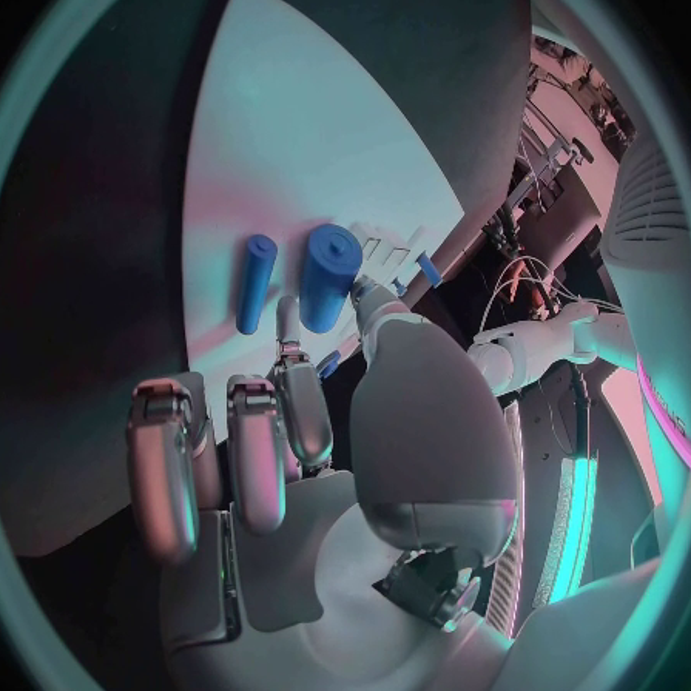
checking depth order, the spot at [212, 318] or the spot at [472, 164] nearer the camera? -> The spot at [212, 318]
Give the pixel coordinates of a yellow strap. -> No yellow strap visible
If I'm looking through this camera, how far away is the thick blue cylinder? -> 10.9 cm
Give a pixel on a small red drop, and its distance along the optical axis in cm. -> Not in view
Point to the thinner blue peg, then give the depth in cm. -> [255, 283], 8.8 cm
